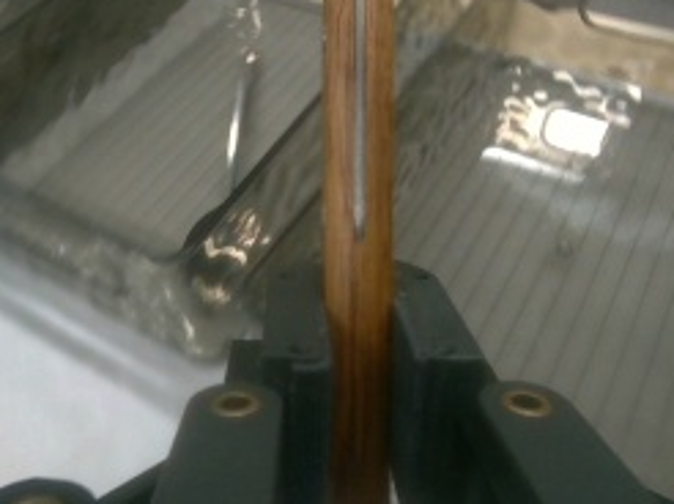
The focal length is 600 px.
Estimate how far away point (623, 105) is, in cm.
32.0
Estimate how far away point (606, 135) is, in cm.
30.7
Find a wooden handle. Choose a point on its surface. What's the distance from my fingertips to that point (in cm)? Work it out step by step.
Where the fingertips would meet: at (342, 300), depth ≈ 11.2 cm
Wooden handle: at (357, 253), depth ≈ 8.8 cm
Forward = object depth - fingertip depth = 8.8 - 11.2 = -2.4 cm
Right of the fingertips ≈ 0.0 cm
Down from the fingertips ≈ -0.8 cm
Straight-line distance = √(forward² + right² + down²) = √((-2.4)² + 0.0² + (-0.8)²) = 2.5 cm
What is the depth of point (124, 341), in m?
0.26
